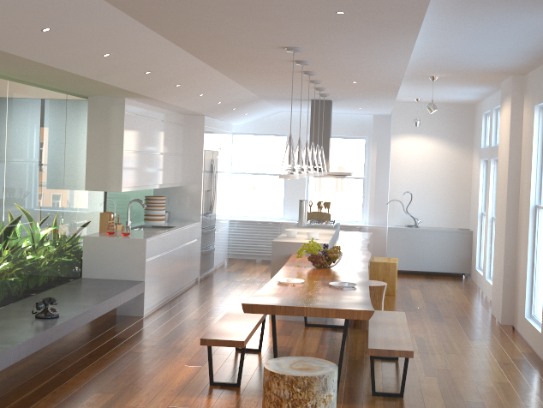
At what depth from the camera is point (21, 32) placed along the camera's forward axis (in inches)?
175

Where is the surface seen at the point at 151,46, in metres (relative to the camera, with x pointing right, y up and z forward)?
(-0.89, 1.17, 5.66)

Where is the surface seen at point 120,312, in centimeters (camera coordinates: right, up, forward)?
(-157, -113, 808)

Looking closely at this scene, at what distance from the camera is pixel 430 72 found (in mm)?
8127

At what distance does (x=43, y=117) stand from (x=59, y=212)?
0.98 m

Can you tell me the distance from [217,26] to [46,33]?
1052 mm

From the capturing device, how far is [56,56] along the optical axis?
5.18 metres

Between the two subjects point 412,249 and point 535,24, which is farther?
point 412,249

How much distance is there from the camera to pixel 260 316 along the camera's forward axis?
20.7 ft

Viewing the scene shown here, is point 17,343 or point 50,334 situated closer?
point 17,343

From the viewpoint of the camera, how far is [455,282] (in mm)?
11146

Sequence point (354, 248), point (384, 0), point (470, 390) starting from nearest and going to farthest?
1. point (384, 0)
2. point (470, 390)
3. point (354, 248)

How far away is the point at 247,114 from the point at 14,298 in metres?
5.75

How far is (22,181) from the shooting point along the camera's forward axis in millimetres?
6663

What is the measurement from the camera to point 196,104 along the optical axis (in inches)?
359

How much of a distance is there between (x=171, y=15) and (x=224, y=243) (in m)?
7.87

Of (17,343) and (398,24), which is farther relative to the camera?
(17,343)

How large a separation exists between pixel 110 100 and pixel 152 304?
2.22 m

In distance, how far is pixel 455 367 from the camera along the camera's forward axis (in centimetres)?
636

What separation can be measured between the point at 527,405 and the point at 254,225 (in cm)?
798

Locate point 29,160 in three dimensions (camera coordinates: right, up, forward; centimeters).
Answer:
(-211, 38, 677)

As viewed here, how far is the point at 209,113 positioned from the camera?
10.3 m

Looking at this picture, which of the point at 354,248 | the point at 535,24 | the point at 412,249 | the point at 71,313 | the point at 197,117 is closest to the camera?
the point at 535,24
